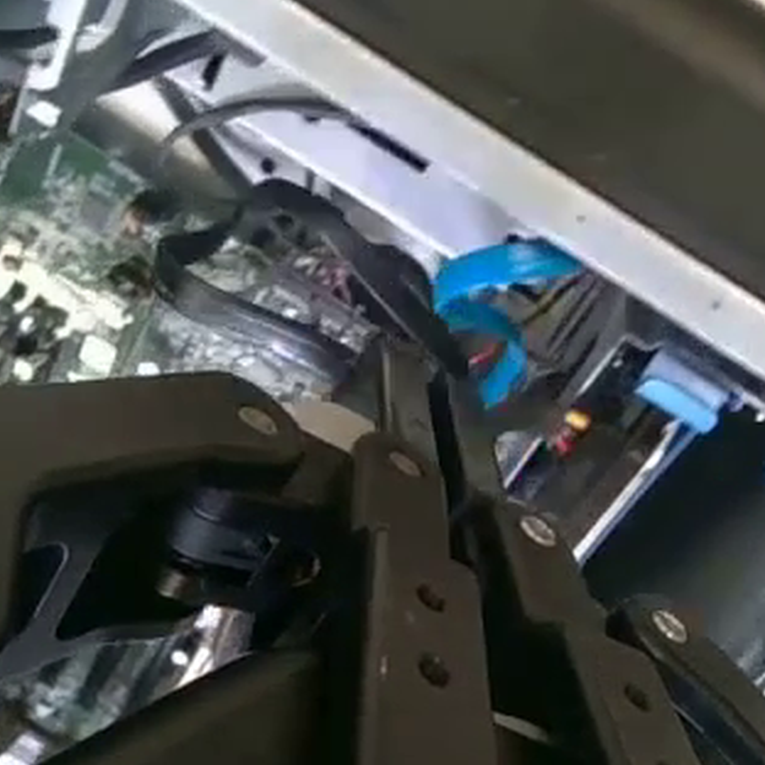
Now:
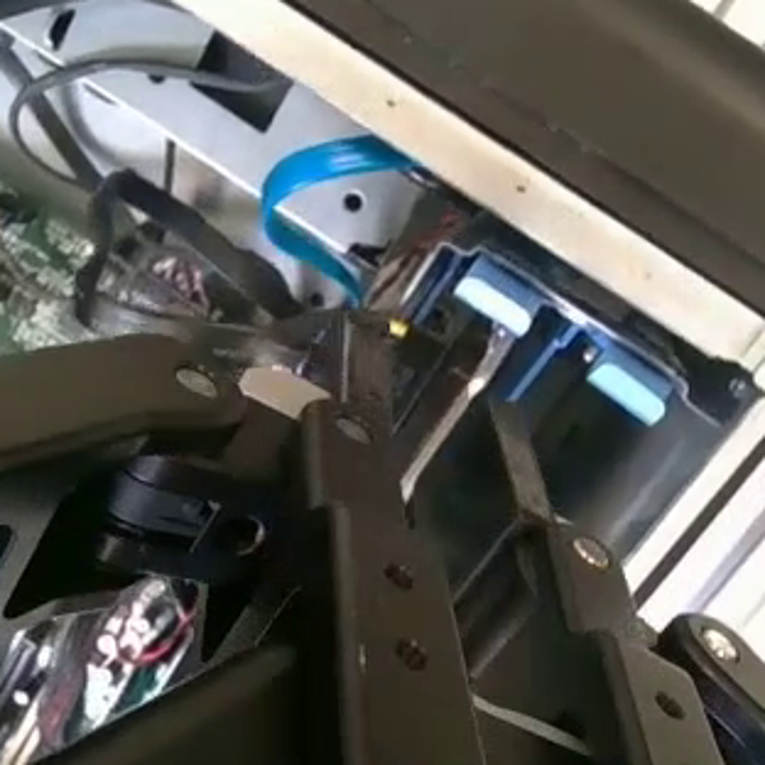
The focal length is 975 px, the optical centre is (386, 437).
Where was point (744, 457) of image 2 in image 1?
out of view
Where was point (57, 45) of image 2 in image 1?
[210, 84]
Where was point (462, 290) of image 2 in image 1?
[644, 388]
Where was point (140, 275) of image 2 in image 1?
[281, 268]
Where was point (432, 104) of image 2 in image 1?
[624, 218]
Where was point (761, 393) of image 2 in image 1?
out of view
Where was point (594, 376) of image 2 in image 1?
out of view
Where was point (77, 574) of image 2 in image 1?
on the gripper
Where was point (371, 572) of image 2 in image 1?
on the gripper
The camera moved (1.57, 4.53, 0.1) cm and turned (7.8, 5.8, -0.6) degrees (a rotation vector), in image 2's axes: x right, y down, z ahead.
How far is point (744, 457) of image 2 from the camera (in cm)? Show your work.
Match in image 1: out of view, so can't triangulate
Estimated depth ≈ 18.3 cm
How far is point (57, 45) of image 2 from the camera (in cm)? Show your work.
Match in image 1: (210, 84)
Lens distortion: small
With the camera's turn undone = (210, 84) rotated by (-7.8, -5.8, 0.6) degrees = (118, 219)
Shift in y = 219 − 45 = 174 px
Pixels from centre = 219 − 437 = -218 px
Depth = (focal length × move down − pixels from centre × move ahead) / shift = (975 × 4.53 − (-218) × 0.1) / 174 = (4416.75 − (-21.8)) / 174 = 4438.55 / 174 = 25.5 cm
